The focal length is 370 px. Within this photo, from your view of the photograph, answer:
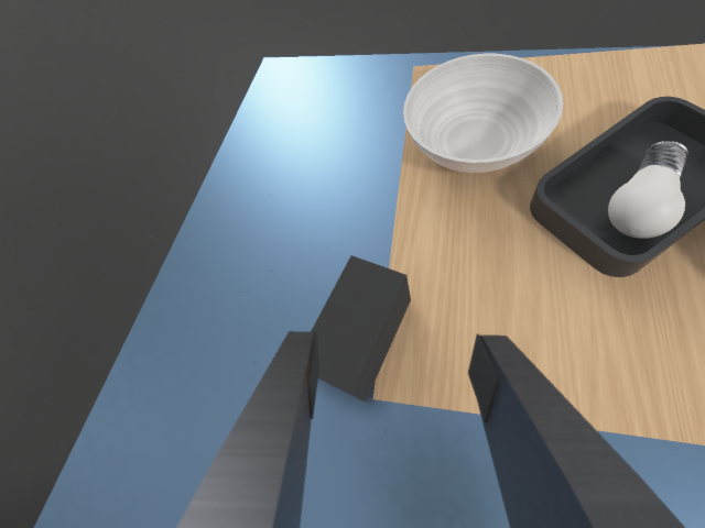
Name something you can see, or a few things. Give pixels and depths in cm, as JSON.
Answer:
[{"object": "tray", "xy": [609, 171], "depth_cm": 30.3}, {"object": "bulb", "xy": [651, 194], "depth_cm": 24.3}, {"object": "bowl", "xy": [483, 111], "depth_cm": 35.3}, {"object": "block", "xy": [359, 325], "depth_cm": 24.0}]

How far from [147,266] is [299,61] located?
1.12m

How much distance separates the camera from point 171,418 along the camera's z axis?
0.940 feet

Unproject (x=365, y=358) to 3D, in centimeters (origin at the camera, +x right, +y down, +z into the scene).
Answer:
(0.8, 5.8, 22.9)

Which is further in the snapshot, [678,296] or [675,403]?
[678,296]

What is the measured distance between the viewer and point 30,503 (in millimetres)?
1028

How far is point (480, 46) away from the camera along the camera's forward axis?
148.3 cm

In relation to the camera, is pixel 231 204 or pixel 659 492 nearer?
pixel 659 492

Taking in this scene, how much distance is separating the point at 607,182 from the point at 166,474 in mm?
402

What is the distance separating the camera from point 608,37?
137.0 cm

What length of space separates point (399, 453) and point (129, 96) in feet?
7.04

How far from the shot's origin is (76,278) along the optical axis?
1.36 metres

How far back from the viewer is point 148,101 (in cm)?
176.7

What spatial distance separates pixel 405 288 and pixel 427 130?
0.17 meters

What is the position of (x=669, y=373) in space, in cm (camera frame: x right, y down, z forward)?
(19.9, 6.9, 23.5)

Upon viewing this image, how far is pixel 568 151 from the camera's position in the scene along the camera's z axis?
0.32 meters

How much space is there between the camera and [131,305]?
4.130 ft

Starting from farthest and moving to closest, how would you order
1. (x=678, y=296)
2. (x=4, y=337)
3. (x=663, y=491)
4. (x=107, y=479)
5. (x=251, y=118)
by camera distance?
(x=4, y=337)
(x=251, y=118)
(x=107, y=479)
(x=678, y=296)
(x=663, y=491)
